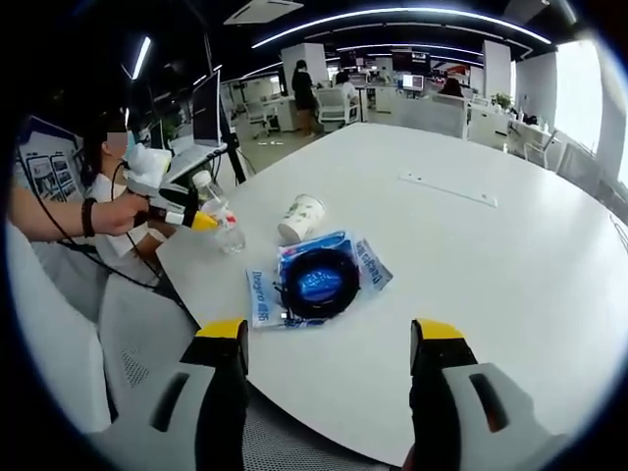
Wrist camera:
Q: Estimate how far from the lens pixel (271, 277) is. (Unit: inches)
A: Roughly 12.8 inches from the viewpoint.
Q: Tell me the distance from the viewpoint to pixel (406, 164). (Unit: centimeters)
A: Pixel (406, 164) sits about 60.4 centimeters away.
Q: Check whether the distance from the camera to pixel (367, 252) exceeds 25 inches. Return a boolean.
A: False
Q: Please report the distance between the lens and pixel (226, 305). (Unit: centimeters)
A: Roughly 29.8 centimeters.
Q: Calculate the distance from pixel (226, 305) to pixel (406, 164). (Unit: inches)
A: My estimate is 24.5 inches.
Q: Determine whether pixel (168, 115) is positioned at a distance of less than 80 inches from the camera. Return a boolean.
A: False
